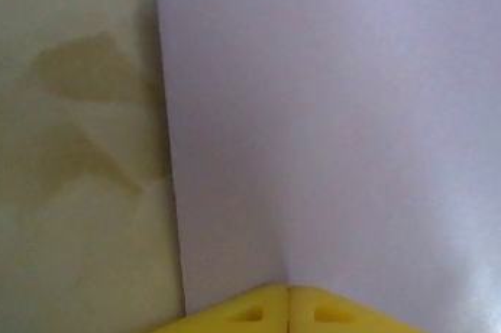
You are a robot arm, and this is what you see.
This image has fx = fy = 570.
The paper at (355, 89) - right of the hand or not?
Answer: Yes
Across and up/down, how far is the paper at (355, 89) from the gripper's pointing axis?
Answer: 0.4 inches right, 1.4 inches up
